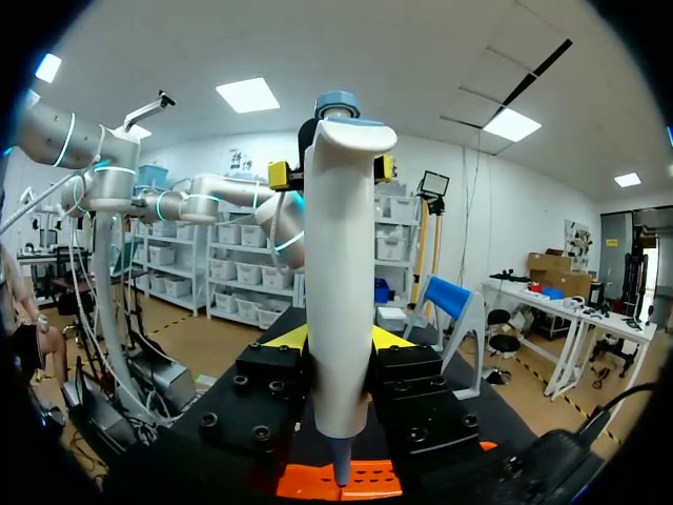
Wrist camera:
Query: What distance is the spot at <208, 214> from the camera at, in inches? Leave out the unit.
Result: 26.7
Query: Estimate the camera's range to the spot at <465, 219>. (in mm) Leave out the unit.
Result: 2631
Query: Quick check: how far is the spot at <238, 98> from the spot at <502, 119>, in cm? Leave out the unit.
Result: 297.0
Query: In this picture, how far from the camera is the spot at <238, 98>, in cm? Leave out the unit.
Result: 189.6
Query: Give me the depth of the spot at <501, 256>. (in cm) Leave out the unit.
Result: 260.8
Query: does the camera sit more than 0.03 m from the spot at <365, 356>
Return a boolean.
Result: true
